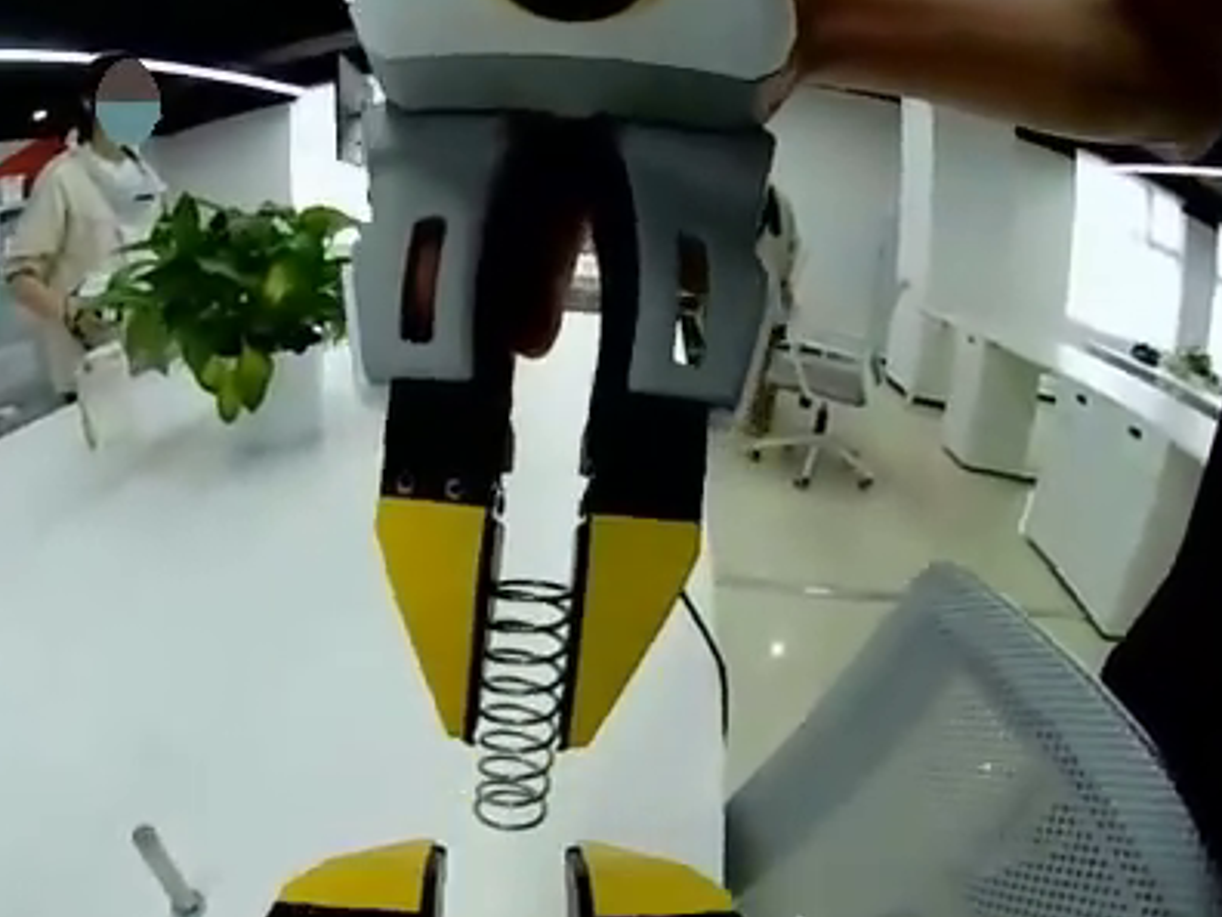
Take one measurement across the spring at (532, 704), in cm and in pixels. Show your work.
True size ≈ 1.7 cm
Edges: (478, 701), (564, 706)
Size in pixels = √((564 − 478)² + (706 − 701)²) = 86 px
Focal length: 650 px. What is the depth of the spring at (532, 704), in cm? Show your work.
Depth = focal length × true size / size in pixels = 650 × 1.7 / 86 = 12.8 cm
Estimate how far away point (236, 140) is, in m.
4.942
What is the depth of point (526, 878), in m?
0.275
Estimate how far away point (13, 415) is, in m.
1.571
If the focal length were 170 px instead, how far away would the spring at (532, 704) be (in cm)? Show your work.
Depth = focal length × true size / size in pixels = 170 × 1.7 / 86 = 3.4 cm
